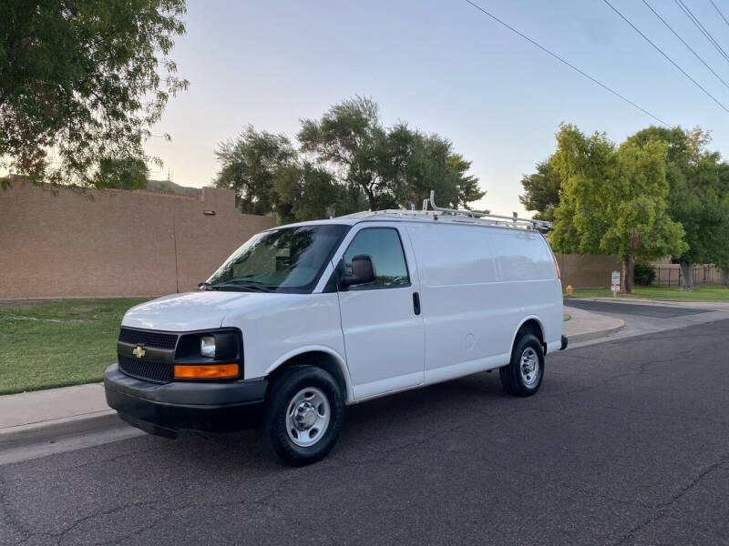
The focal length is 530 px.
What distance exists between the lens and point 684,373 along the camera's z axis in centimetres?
850

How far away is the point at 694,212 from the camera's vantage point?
33.7m

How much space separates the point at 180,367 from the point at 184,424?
427 millimetres

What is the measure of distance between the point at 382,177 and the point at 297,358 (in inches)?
914

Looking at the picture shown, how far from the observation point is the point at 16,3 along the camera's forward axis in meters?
9.34

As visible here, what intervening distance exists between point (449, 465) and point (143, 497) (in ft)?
7.86

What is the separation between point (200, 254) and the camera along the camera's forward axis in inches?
789

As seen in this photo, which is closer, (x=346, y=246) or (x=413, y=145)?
(x=346, y=246)

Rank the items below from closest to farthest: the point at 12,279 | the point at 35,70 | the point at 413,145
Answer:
the point at 35,70, the point at 12,279, the point at 413,145

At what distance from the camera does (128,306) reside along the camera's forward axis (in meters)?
15.1

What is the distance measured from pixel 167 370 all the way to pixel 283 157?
25.5 metres

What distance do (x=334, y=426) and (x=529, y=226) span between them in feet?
13.8

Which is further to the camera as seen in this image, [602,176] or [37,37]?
[602,176]

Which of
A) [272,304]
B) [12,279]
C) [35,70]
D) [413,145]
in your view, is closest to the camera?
[272,304]

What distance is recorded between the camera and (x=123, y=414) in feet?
14.7

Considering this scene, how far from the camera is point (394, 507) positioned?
3697 mm

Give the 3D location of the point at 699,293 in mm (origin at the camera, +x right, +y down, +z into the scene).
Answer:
(20117, 1232, 32125)

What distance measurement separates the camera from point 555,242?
31.3 meters

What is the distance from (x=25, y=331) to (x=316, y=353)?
870 centimetres

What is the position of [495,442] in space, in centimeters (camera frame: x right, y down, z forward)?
(124, 161, 507)

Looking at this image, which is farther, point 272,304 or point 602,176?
point 602,176

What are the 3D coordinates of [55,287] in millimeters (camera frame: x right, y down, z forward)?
(-9500, 434, 16422)

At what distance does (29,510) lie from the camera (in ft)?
12.1
